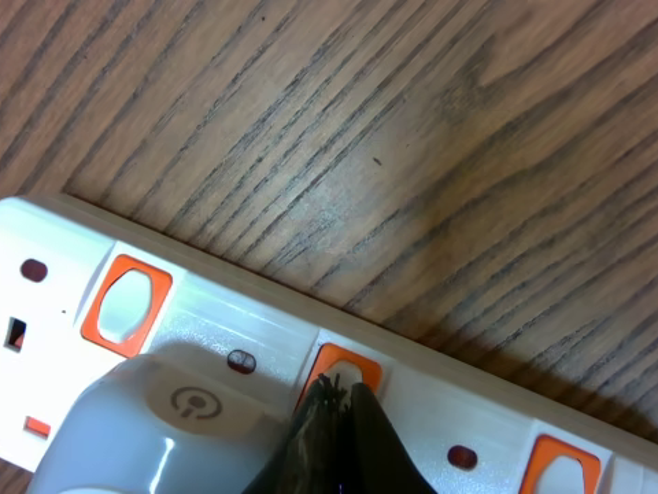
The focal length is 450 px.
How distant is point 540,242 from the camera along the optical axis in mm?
116

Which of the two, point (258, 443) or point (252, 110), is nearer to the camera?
point (258, 443)

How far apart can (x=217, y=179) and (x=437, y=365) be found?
0.078 m

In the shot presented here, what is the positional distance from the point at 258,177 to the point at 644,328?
4.46 inches

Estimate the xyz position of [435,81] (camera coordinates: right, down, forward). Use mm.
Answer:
(28, -43, 115)

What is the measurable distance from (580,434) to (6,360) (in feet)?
0.473

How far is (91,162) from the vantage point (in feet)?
0.436

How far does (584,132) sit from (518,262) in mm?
37

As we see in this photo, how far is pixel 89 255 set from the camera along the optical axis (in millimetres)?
112

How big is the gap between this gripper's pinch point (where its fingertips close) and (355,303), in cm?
3.6

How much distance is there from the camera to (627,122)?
0.356ft

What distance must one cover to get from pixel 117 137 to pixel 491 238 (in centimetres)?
11.0

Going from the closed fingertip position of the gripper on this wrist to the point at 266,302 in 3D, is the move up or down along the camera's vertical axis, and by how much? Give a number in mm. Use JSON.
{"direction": "up", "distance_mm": 21}

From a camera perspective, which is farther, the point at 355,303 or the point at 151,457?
the point at 355,303

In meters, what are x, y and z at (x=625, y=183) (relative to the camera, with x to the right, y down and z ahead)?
(0.077, -0.016, 0.111)

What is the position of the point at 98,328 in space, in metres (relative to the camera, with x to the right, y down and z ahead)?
(-0.056, 0.020, 0.110)

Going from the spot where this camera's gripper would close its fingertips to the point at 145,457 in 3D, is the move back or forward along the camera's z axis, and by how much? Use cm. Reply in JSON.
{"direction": "back", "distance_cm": 1.8}

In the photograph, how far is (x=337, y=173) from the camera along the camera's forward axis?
122 mm

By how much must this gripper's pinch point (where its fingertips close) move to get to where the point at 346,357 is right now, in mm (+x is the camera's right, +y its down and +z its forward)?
(0, -8, 13)

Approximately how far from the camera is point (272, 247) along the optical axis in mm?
127

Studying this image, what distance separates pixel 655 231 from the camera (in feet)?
0.365

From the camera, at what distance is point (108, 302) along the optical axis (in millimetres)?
110

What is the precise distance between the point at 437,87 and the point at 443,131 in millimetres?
12

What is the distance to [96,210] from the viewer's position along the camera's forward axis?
0.419 feet

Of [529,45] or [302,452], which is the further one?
[529,45]
